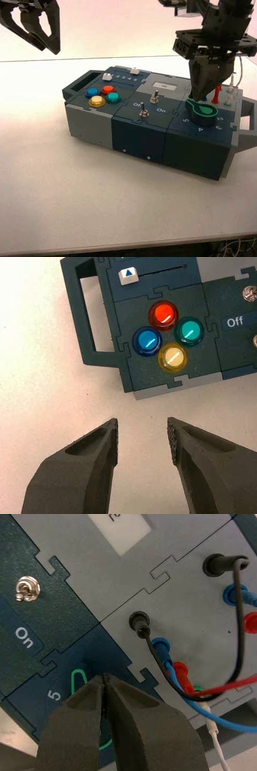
<question>Estimate how far from the lens the spot at (220, 550) is.
a: 32.0 centimeters b: 14.6 centimeters c: 6.7 centimeters d: 70.2 centimeters</question>
<answer>b</answer>
<question>I'd like the distance from the camera to the spot at (7, 656).
a: 10.6 centimeters b: 4.7 centimeters c: 7.1 centimeters d: 16.0 centimeters</question>
<answer>d</answer>
<question>What's the z-distance of the spot at (43, 555) from the camera?
a: 6.1 centimeters b: 14.1 centimeters c: 4.0 centimeters d: 9.2 centimeters</question>
<answer>b</answer>
